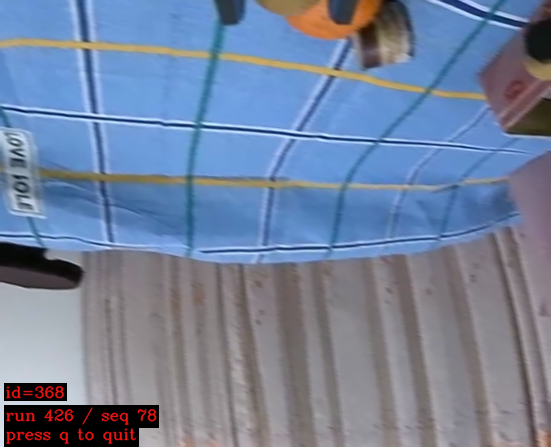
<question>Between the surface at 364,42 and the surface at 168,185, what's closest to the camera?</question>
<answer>the surface at 364,42</answer>
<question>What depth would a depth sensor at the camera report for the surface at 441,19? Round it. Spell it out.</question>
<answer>twenty-one centimetres</answer>
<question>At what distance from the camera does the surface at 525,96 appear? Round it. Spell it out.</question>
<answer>twenty-three centimetres</answer>
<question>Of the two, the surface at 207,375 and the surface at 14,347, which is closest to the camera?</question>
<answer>the surface at 207,375</answer>
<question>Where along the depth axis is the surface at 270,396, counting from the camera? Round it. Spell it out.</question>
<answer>one hundred forty-one centimetres</answer>
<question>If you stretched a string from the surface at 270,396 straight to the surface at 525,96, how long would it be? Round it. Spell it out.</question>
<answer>one hundred thirty-eight centimetres</answer>
